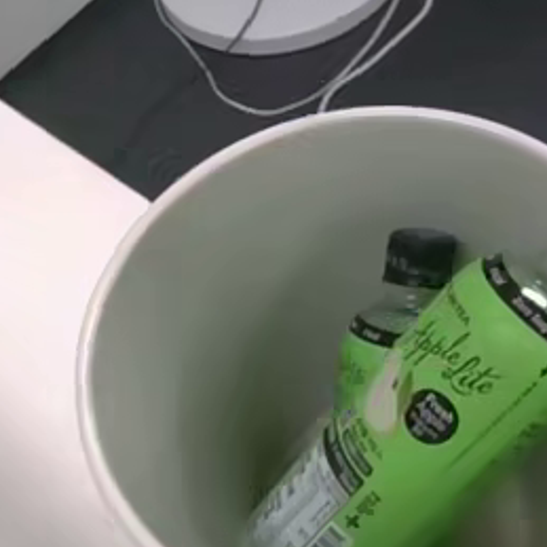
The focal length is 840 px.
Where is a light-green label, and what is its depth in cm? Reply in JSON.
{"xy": [482, 374], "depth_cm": 27.5}
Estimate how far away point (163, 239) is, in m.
0.333
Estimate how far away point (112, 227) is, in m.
0.627
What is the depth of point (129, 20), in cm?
186.3
